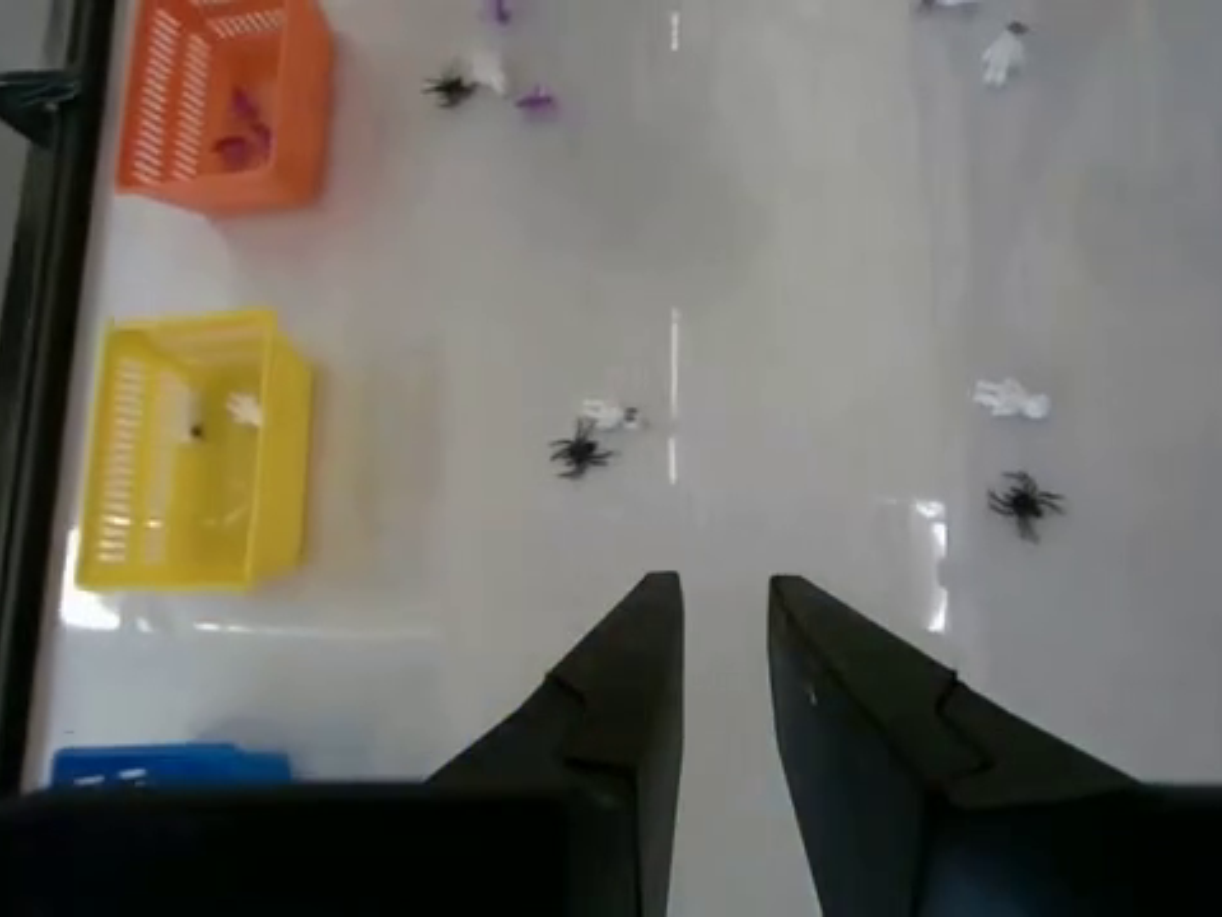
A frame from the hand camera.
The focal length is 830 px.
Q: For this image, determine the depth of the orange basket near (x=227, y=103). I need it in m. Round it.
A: It's about 0.54 metres away.
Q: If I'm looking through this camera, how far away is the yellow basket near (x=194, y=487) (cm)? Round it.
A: Somewhere near 50 centimetres.
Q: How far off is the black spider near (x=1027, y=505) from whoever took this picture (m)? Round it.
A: Estimated at 0.39 metres.
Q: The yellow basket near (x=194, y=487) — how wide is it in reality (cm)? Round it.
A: 12 centimetres wide.
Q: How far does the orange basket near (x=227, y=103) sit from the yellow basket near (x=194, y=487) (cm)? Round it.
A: I get 26 centimetres.
